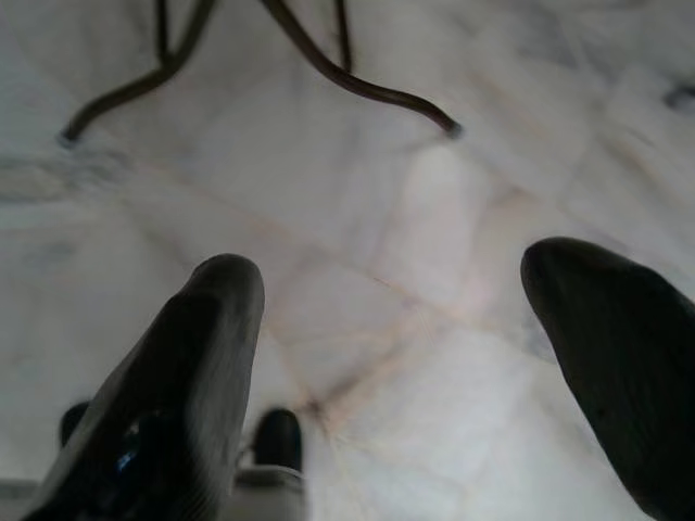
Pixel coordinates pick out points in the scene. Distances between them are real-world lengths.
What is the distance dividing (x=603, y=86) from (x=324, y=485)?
34.08 inches

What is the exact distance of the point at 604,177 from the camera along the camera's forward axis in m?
0.816

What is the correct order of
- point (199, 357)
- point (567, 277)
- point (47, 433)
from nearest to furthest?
point (199, 357)
point (567, 277)
point (47, 433)

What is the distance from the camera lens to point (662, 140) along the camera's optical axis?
833 millimetres

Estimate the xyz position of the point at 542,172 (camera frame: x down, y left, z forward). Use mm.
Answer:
(-159, -358, 806)

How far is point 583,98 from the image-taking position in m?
0.830

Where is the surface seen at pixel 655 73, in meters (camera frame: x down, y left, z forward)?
(-0.361, -0.596, 0.846)

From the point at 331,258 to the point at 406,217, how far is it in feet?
0.474

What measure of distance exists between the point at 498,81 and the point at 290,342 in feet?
2.016

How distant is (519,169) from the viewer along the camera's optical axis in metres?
0.801

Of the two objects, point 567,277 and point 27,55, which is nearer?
point 567,277

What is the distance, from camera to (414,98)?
0.699m

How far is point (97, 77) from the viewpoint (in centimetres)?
81.5

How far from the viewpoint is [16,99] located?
800mm

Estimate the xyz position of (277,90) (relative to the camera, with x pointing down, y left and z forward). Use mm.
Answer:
(-315, 133, 819)

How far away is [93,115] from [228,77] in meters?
0.247

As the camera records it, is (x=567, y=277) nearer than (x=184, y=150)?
Yes

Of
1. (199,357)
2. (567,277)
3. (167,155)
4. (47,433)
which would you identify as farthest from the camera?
(167,155)

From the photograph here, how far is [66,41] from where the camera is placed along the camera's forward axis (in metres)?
0.828

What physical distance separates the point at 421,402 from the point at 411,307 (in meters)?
0.143

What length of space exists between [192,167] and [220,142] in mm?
69

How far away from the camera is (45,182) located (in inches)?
28.92

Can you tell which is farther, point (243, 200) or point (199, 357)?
point (243, 200)
